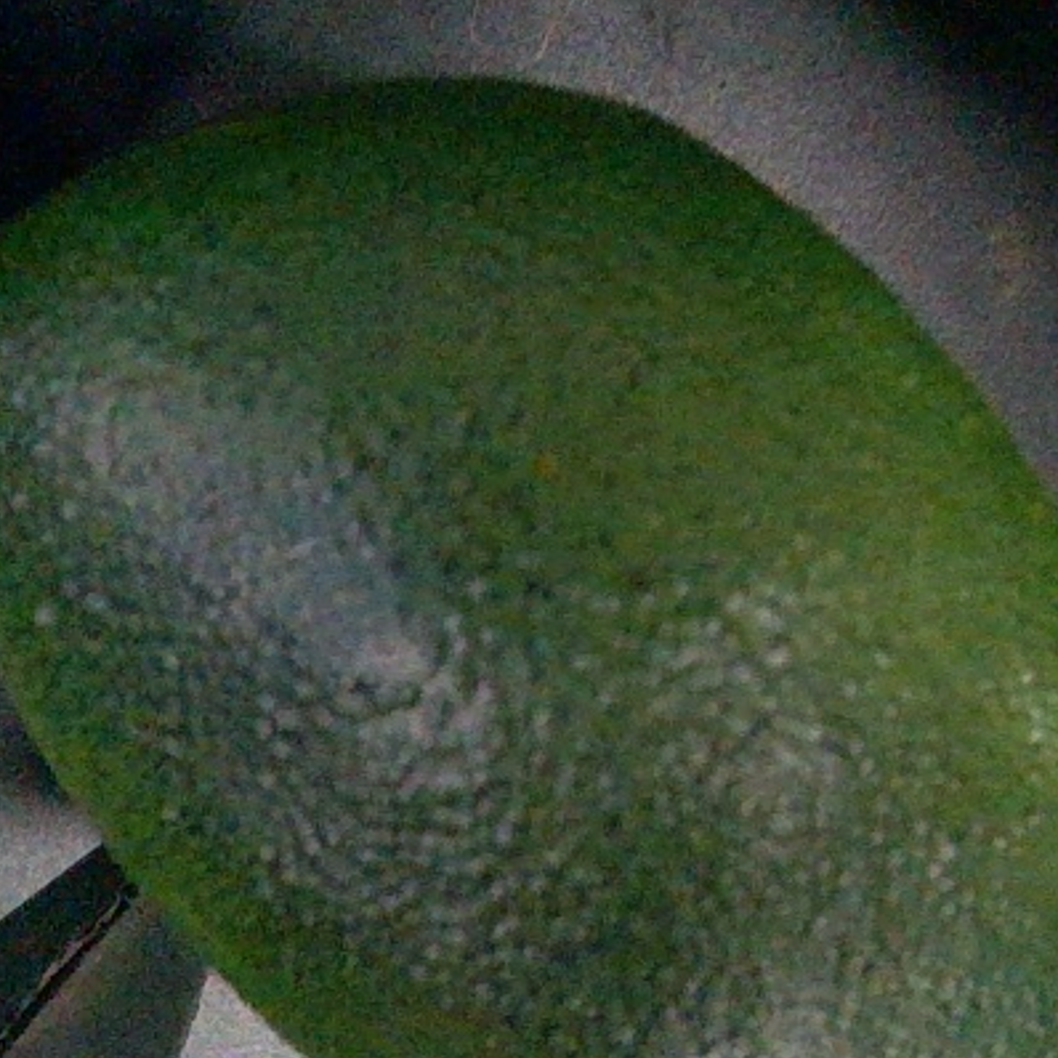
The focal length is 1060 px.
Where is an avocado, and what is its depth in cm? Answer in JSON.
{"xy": [570, 655], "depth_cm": 5.4}
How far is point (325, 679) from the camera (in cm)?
5.5
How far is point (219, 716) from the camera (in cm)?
5.7
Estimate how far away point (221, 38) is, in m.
0.079
